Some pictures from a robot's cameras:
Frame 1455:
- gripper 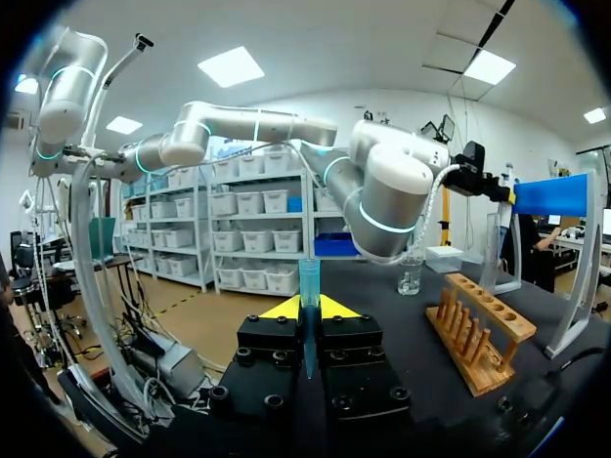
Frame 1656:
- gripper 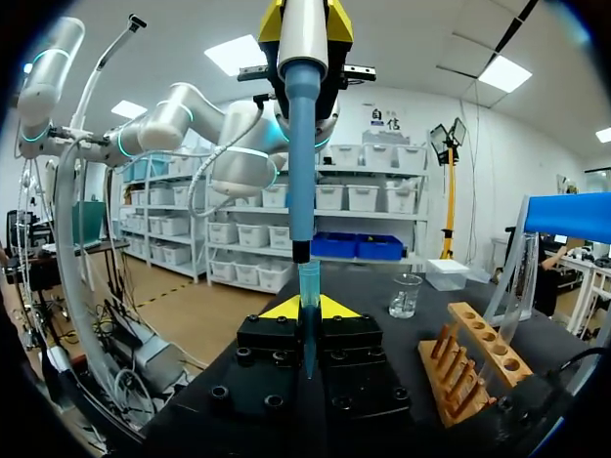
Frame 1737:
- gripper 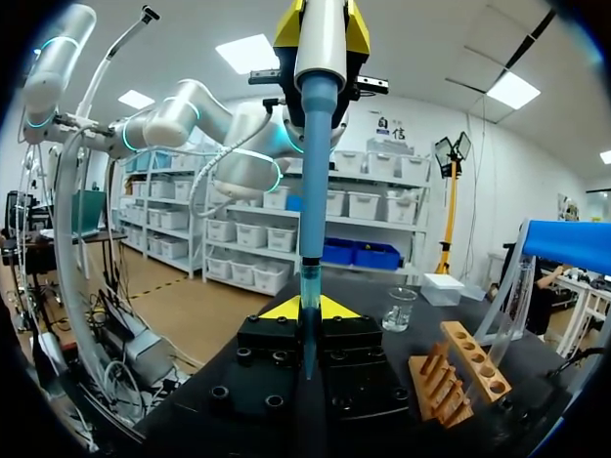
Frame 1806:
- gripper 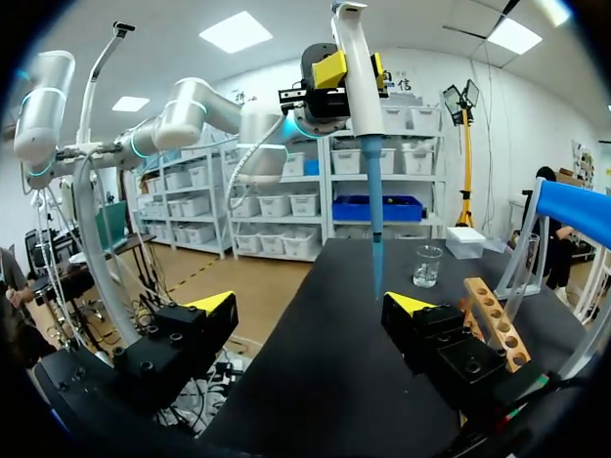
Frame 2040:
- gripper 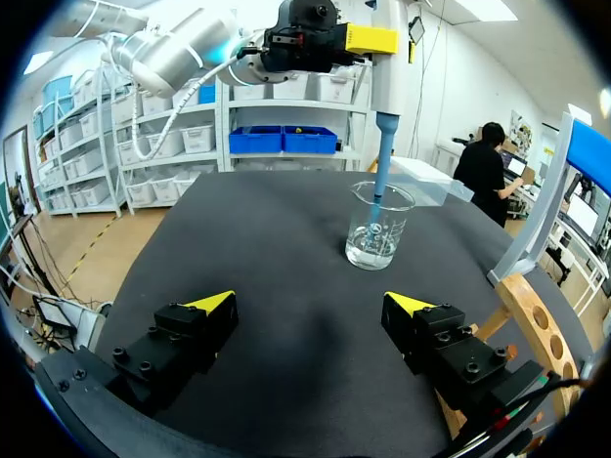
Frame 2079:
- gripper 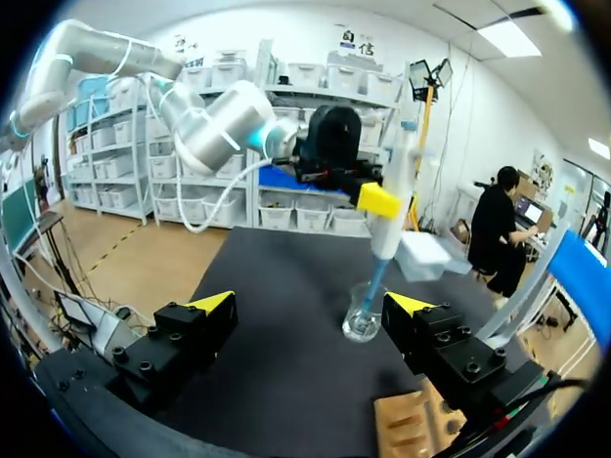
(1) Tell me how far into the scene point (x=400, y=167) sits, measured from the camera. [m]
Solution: 0.17 metres
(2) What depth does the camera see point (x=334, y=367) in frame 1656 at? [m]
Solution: 0.07 metres
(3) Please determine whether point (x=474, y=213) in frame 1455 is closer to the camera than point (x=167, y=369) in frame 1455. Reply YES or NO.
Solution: NO
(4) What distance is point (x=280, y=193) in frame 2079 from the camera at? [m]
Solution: 2.00 metres
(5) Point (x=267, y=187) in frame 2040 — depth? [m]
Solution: 0.39 metres
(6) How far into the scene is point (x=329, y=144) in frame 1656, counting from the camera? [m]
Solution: 2.31 metres
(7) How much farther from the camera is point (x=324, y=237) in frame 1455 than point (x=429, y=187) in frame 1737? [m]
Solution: 0.66 metres
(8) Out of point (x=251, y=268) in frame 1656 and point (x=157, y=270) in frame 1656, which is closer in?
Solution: Point (x=251, y=268) in frame 1656
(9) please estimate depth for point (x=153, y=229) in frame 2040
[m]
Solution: 1.47 metres
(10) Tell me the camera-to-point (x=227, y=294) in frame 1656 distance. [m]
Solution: 2.09 metres
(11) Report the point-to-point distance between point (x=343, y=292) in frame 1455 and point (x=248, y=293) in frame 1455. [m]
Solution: 2.10 metres
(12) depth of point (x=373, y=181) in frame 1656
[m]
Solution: 2.15 metres
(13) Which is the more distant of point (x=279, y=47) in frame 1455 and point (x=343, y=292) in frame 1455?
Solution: Point (x=279, y=47) in frame 1455
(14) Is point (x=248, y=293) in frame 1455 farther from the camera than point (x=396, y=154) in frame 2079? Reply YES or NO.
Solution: YES
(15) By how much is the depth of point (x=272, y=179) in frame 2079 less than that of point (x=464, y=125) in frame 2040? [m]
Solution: 0.36 metres
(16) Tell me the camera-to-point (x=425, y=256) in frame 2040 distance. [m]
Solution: 0.24 metres
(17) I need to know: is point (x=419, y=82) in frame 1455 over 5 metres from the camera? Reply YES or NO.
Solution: NO
